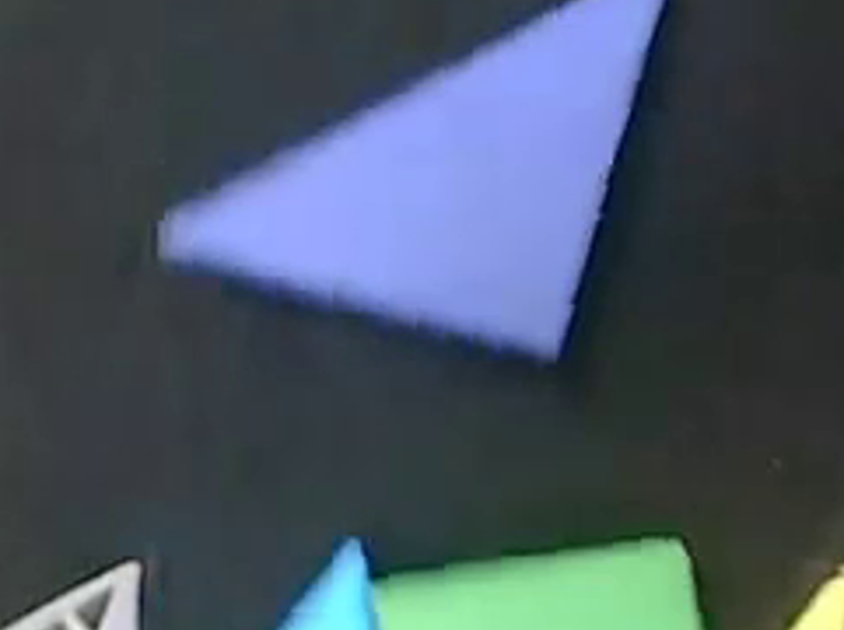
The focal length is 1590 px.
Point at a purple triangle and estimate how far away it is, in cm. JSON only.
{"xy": [443, 211], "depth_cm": 17.4}
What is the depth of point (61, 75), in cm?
18.6
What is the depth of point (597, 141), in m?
0.173
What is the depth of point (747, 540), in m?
0.177
